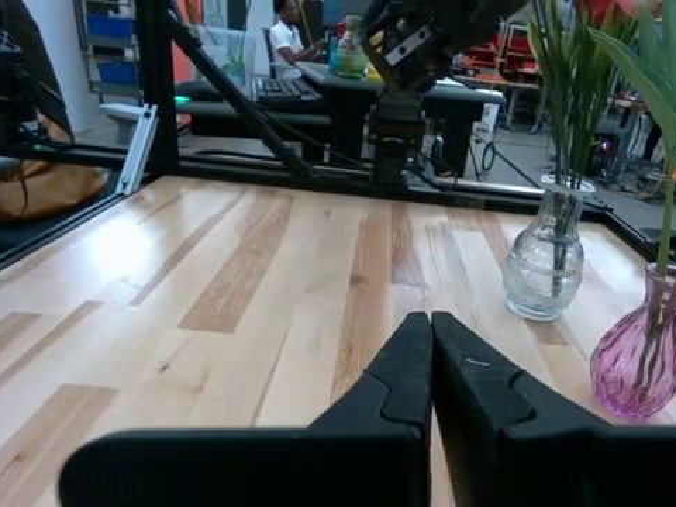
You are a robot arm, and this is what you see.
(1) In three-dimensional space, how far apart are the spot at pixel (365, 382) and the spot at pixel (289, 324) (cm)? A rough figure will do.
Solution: About 35 cm
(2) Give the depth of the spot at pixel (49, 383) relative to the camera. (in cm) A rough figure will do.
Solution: About 33 cm
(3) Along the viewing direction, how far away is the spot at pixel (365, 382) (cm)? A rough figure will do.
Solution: About 7 cm
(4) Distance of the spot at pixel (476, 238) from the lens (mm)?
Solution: About 627 mm
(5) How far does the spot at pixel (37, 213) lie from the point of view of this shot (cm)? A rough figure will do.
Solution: About 139 cm
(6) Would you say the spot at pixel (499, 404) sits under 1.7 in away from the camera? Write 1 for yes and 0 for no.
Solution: 0
